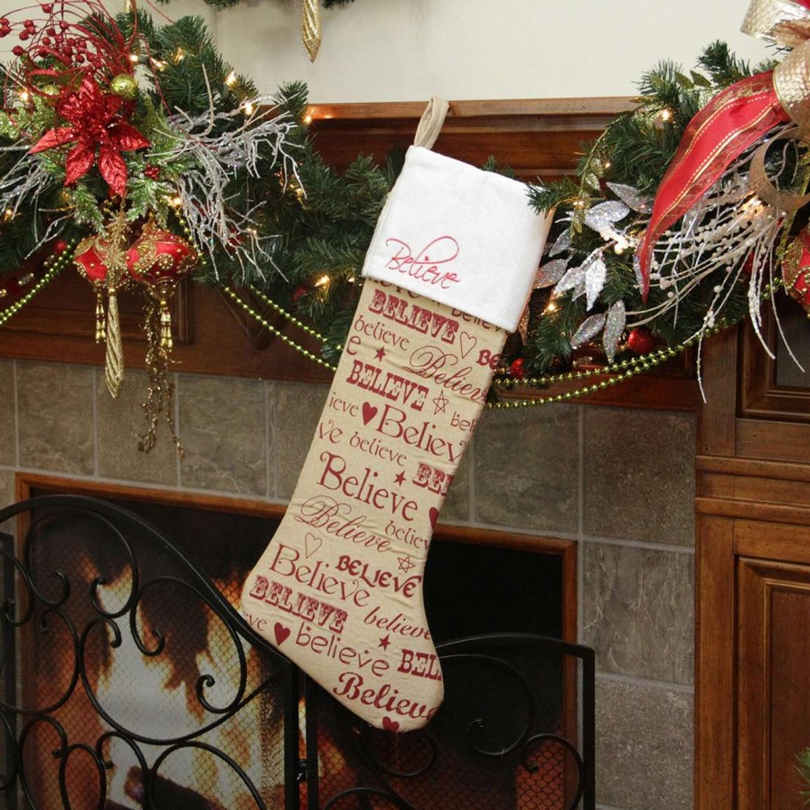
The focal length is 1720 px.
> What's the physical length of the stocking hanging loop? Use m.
I'd put the stocking hanging loop at 0.05 meters.
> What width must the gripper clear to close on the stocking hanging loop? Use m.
0.02 meters, roughly.
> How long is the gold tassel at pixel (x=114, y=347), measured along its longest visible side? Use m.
I'd put the gold tassel at pixel (x=114, y=347) at 0.10 meters.
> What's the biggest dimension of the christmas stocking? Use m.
Best guess, 0.48 meters.
